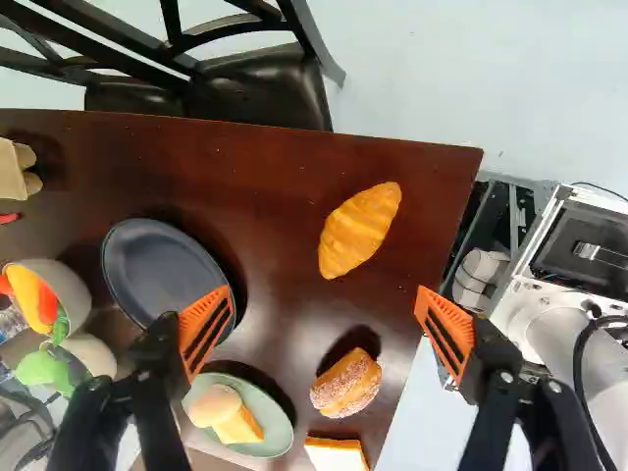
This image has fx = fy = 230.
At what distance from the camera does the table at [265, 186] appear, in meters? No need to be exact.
About 0.30 m.
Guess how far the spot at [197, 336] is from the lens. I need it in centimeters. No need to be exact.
About 13 cm.
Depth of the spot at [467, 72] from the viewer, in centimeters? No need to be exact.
About 77 cm from the camera.
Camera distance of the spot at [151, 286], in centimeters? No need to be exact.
I'd estimate 41 cm.
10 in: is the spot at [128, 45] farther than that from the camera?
Yes.
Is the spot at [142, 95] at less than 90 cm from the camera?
Yes.
